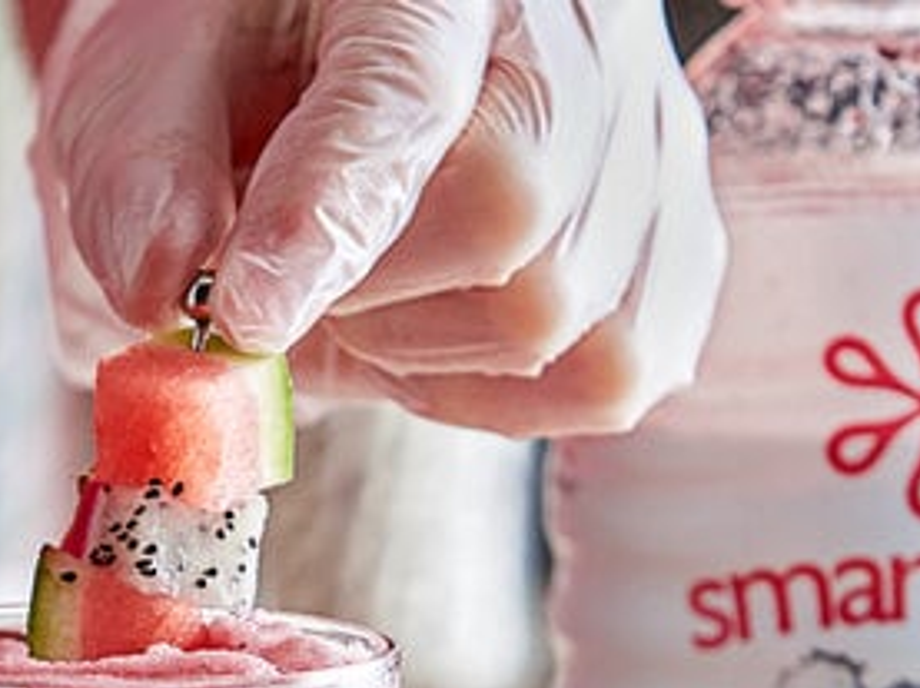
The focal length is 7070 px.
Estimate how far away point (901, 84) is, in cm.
105.8
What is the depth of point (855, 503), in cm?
104.2
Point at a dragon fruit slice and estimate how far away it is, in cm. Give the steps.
Location: (171, 540)
Edge pixels: (71, 520), (257, 563)
Span in pixels = sqrt((257 - 71)^2 + (563 - 520)^2) = 191 px
Actual span: about 2.5 cm
Depth = focal length * actual span / span in pixels = 7070 * 2.5 / 191 = 92.5 cm
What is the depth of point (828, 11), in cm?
107.9
